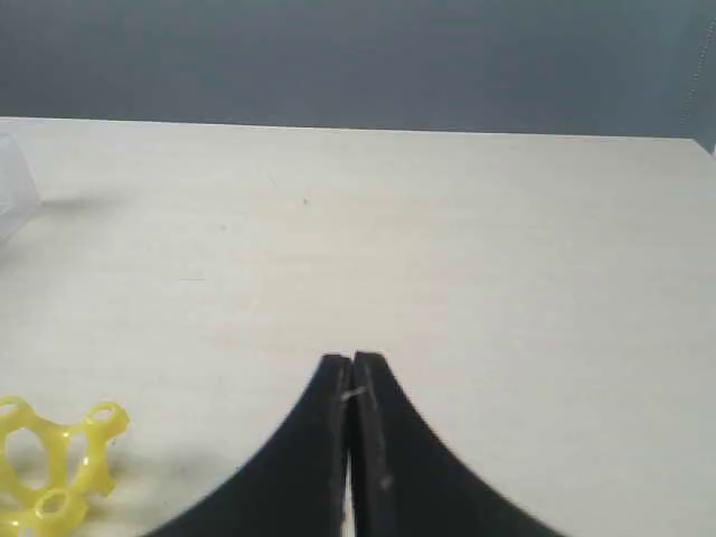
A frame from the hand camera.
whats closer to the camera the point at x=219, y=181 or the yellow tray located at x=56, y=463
I'd say the yellow tray located at x=56, y=463.
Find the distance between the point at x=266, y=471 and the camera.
Somewhere near 0.07 meters.
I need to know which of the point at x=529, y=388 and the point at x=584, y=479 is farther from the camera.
The point at x=529, y=388.
